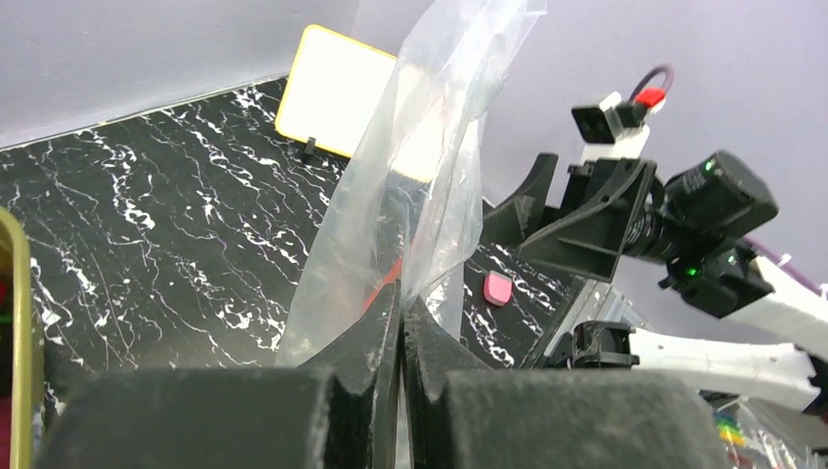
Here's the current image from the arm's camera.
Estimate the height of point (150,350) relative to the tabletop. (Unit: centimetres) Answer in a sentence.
It's 0.0 centimetres up.
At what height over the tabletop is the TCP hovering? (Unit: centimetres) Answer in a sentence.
The drop is 40.3 centimetres.
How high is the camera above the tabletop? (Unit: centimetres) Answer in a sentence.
The camera is at 52.3 centimetres.
